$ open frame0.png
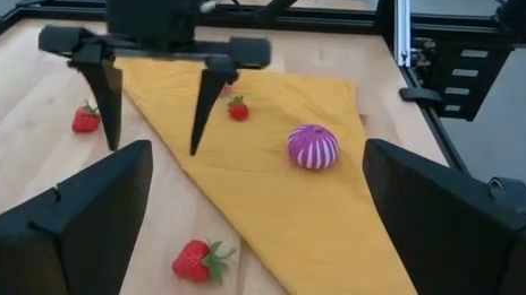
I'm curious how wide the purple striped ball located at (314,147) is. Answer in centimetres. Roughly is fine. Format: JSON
{"value_cm": 5}
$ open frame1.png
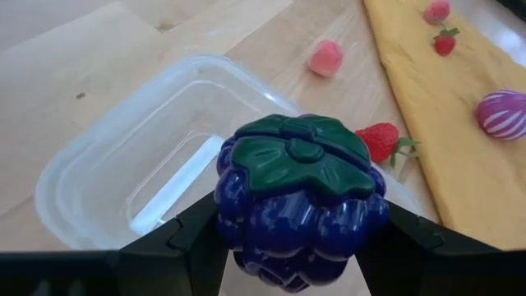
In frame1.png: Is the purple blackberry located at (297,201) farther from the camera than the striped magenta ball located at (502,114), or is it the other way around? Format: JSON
{"value": "striped magenta ball"}
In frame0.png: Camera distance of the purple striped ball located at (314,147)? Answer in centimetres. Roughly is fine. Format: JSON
{"value_cm": 39}
